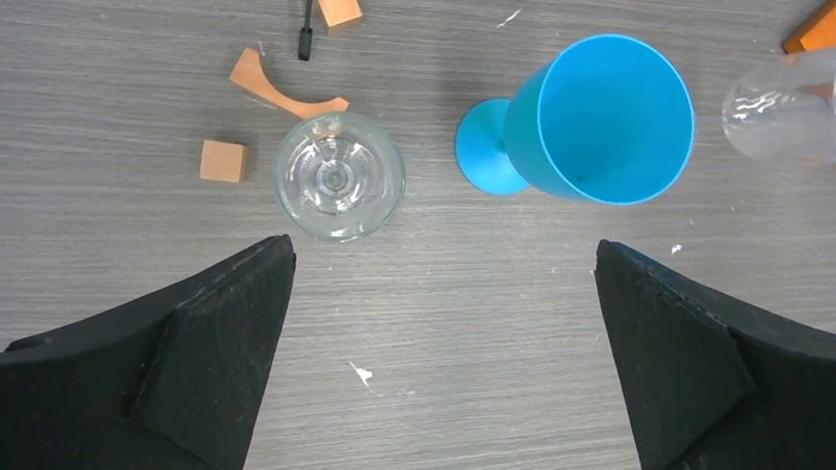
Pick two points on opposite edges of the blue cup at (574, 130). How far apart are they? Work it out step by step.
Physical size ≈ 7.7 cm
Edge pixels: (569, 196), (583, 40)
Size in the image = √((583 - 569)² + (196 - 40)²) = 157 px
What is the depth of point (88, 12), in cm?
33.6
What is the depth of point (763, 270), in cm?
47.1
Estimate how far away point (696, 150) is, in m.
0.451
